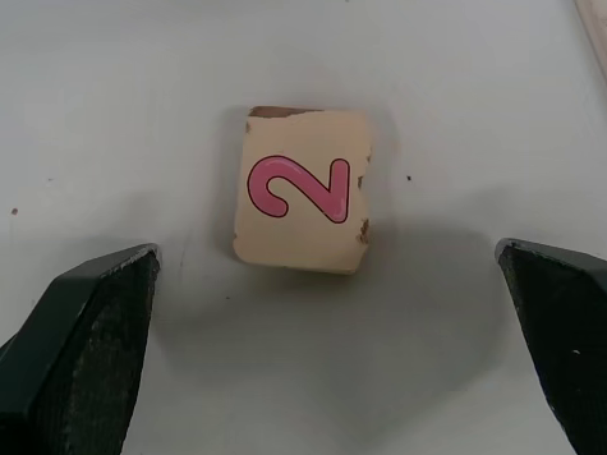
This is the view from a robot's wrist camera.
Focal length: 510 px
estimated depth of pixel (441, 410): 3.9 in.
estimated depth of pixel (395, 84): 4.6 in.
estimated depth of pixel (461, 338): 4.1 in.
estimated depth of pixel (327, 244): 4.1 in.
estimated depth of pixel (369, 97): 4.6 in.
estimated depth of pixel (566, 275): 3.1 in.
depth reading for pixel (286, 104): 4.5 in.
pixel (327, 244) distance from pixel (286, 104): 1.3 in.
